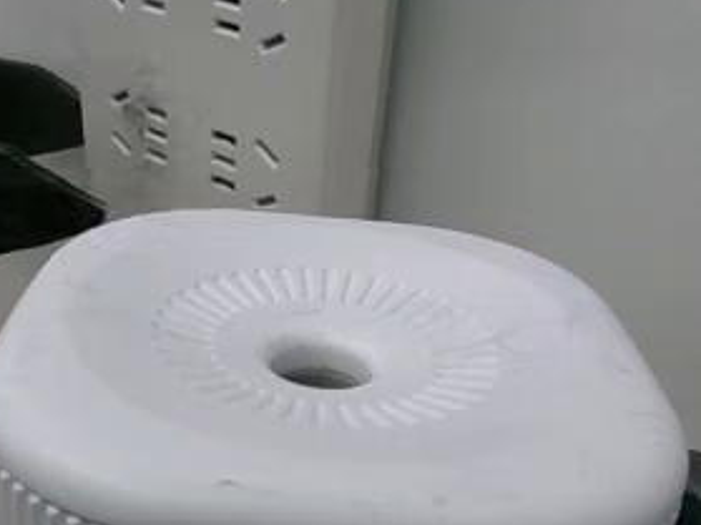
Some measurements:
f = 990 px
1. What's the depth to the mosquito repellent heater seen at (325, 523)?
0.063 m
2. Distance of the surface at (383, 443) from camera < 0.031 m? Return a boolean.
false
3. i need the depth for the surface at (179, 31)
0.253 m
